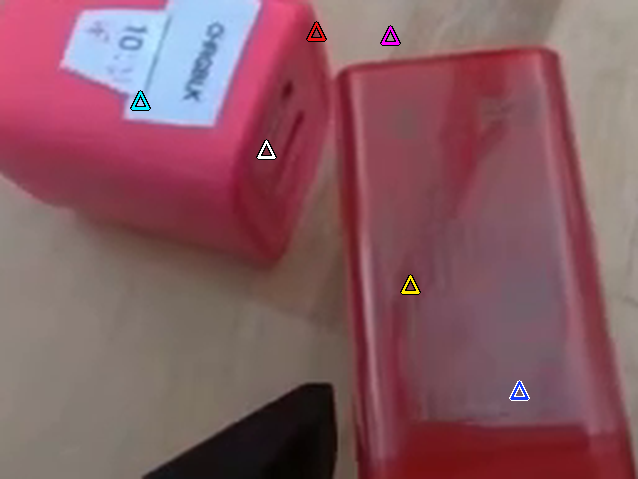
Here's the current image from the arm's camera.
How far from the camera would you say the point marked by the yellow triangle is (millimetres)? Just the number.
95
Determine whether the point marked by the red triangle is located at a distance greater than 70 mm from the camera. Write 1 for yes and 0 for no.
1
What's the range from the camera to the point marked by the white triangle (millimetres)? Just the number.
111
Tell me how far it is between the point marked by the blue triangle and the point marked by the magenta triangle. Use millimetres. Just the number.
77
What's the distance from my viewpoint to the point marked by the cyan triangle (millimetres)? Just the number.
106
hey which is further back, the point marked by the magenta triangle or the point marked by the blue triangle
point marked by the magenta triangle
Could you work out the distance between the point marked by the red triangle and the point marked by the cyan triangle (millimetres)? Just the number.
27
